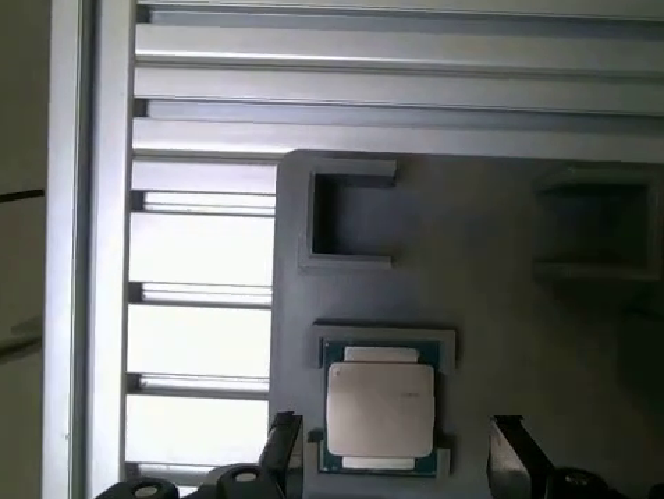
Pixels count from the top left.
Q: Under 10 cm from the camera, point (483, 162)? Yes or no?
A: no
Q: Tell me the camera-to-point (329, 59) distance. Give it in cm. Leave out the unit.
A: 23.5
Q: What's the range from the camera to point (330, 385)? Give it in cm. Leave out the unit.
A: 21.5
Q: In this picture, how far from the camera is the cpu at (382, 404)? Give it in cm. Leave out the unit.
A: 21.3
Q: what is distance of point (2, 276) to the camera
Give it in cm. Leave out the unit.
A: 110.0
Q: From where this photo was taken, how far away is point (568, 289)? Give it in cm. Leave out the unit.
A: 22.3
